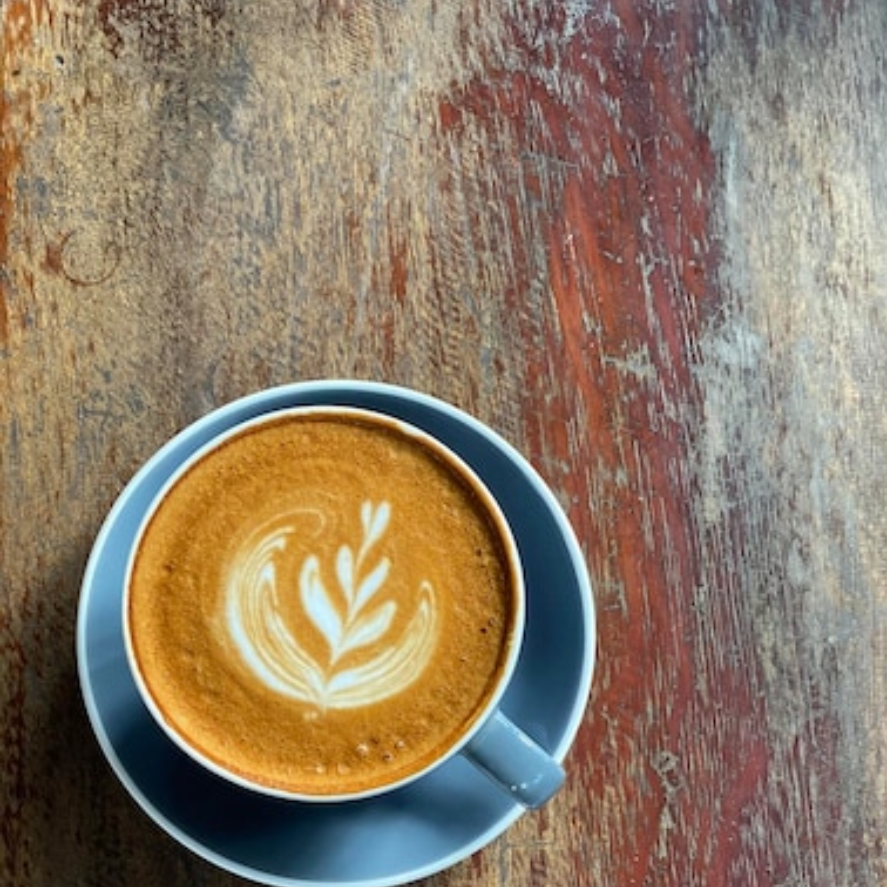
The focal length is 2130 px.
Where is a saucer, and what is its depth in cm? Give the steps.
Position in the image: (388, 817)
Opposite edges: (139, 803), (576, 540)
Apparent span = √((576 - 139)² + (803 - 540)²) = 510 px
True span ≈ 13.3 cm
Depth = focal length × true span / apparent span = 2130 × 13.3 / 510 = 55.5 cm
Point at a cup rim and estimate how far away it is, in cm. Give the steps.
Position in the image: (357, 418)
Opposite edges: (273, 799), (376, 409)
Apparent span = √((376 - 273)² + (799 - 409)²) = 403 px
True span ≈ 10.1 cm
Depth = focal length × true span / apparent span = 2130 × 10.1 / 403 = 53.4 cm
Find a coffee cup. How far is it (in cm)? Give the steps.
Position in the image: (329, 611)
Opposite edges: (160, 489), (559, 775)
Apparent span = √((559 - 160)² + (775 - 489)²) = 491 px
True span ≈ 12.3 cm
Depth = focal length × true span / apparent span = 2130 × 12.3 / 491 = 53.4 cm
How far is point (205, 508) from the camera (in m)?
0.531
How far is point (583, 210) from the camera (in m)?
0.604
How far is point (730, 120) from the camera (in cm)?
61.0
